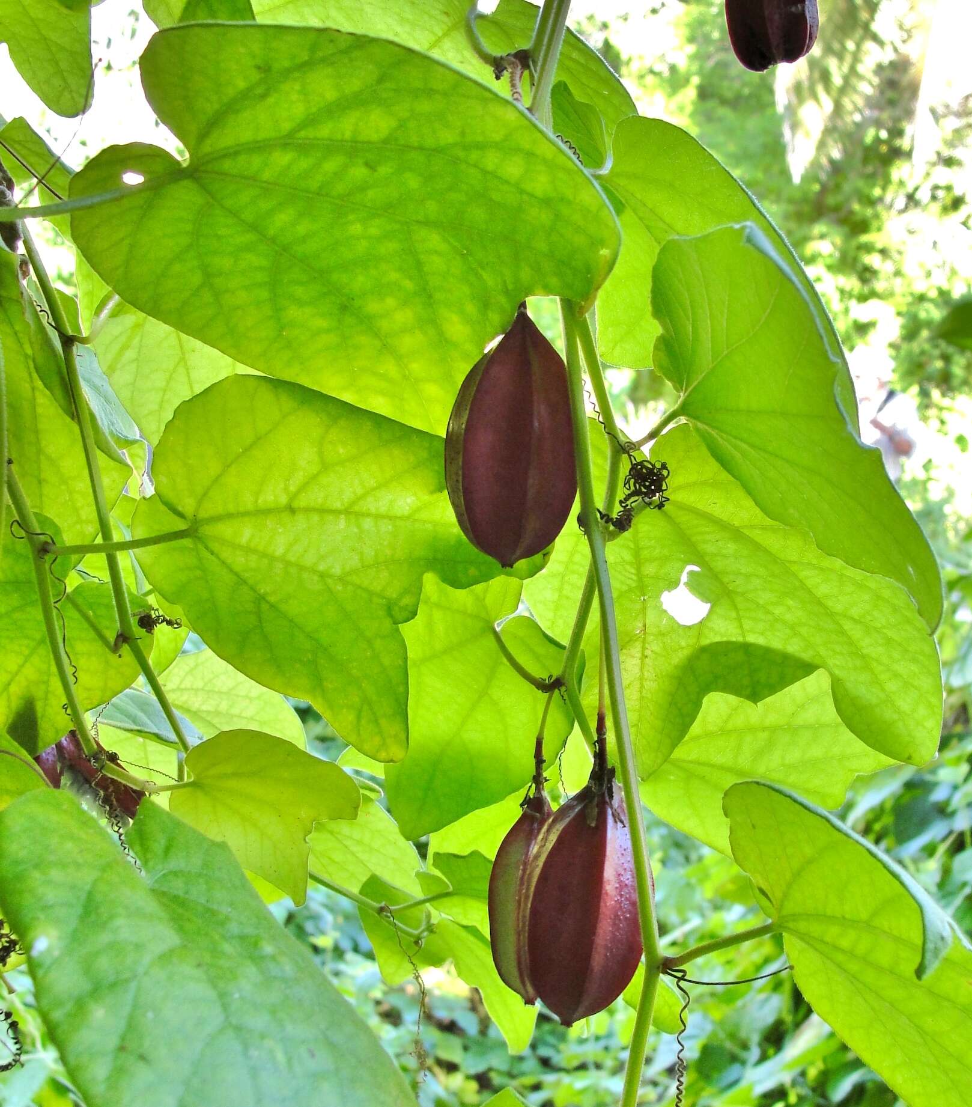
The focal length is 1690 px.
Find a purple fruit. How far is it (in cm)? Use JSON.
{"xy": [512, 448], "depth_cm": 31.3}
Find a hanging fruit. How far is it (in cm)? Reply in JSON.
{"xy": [567, 900], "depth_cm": 31.4}
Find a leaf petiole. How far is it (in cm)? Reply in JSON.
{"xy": [718, 945], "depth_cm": 32.2}
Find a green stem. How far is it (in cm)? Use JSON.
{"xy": [98, 490], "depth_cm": 36.5}
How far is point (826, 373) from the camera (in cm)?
27.8
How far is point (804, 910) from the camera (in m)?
0.33
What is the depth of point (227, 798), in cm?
36.5
